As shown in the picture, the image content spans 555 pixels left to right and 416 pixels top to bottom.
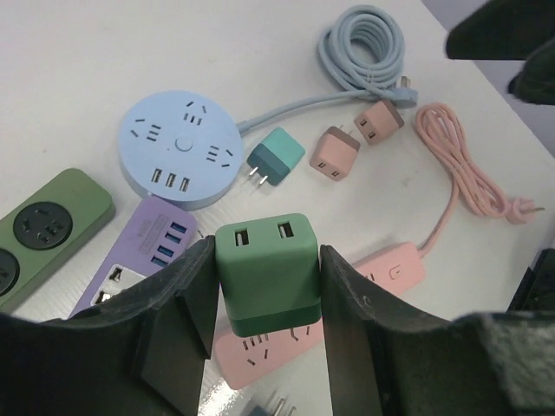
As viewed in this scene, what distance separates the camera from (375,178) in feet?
1.33

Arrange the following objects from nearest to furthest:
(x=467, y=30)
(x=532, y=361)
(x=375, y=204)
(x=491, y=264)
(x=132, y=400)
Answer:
(x=532, y=361) < (x=132, y=400) < (x=467, y=30) < (x=375, y=204) < (x=491, y=264)

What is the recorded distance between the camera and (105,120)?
12.20 inches

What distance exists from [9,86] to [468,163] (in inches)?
19.62

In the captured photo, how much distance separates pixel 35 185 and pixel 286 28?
327 millimetres

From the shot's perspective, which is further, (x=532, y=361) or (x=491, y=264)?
(x=491, y=264)

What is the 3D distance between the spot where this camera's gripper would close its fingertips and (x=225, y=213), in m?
0.18

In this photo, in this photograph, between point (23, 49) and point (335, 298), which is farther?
point (23, 49)

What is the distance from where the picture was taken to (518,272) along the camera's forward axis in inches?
17.70

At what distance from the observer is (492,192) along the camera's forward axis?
0.44 m

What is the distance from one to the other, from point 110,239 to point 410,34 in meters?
0.50

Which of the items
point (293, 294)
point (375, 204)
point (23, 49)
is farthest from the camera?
point (375, 204)

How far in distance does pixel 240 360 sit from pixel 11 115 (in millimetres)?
280

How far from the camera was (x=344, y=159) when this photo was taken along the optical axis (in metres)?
0.36

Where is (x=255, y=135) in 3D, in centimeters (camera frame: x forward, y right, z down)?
(36.0, -2.8, -8.0)

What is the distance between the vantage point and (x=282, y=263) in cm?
12.8

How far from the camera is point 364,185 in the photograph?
0.40 m

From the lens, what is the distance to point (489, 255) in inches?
17.33

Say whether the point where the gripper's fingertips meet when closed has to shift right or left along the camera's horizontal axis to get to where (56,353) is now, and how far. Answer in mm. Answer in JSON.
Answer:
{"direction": "left", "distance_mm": 26}

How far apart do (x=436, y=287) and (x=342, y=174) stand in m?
0.17

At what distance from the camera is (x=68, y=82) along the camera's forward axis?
1.008 feet

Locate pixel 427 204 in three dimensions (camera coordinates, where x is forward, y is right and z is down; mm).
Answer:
(423, 184, -8)

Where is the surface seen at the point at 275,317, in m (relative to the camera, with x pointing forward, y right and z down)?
(0.141, -0.003, 0.044)

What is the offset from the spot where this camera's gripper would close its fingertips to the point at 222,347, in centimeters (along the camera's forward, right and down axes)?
(11.6, -4.2, 9.1)

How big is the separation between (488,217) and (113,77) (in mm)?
484

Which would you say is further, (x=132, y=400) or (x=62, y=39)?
(x=62, y=39)

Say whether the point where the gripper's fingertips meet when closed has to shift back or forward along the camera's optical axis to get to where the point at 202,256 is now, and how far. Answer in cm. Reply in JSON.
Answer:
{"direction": "back", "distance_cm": 3.1}
